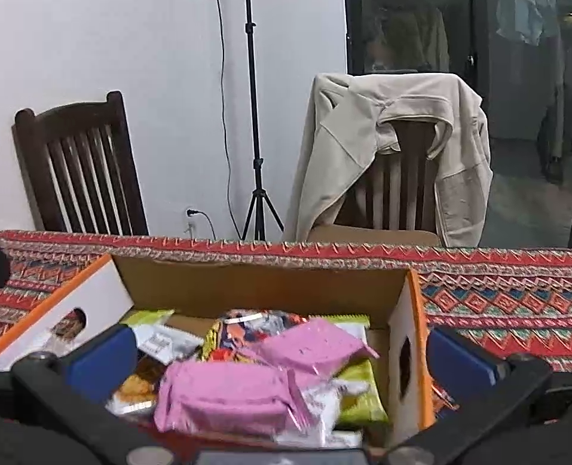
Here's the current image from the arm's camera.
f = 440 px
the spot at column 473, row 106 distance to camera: 1.10 m
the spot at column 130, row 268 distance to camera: 0.48 m
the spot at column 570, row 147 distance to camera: 1.91 m
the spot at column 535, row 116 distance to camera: 2.03 m
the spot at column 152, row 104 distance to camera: 1.34 m
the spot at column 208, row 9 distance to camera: 1.65 m
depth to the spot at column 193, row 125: 1.61 m
